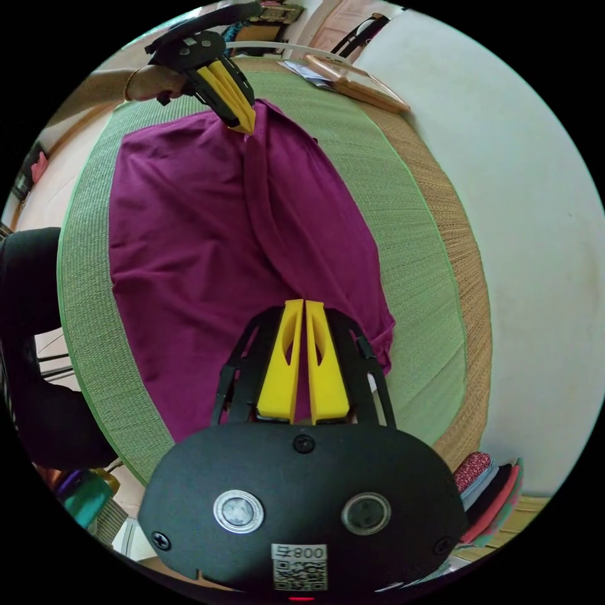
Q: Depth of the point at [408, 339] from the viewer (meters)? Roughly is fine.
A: About 0.35 m.
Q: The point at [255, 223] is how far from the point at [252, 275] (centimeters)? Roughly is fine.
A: About 8 cm.
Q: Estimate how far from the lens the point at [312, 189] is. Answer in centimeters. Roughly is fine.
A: About 29 cm.
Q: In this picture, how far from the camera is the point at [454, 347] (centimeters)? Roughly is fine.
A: About 41 cm.
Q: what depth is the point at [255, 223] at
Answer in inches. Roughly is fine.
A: About 10 in.
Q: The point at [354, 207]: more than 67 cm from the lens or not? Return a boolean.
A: False
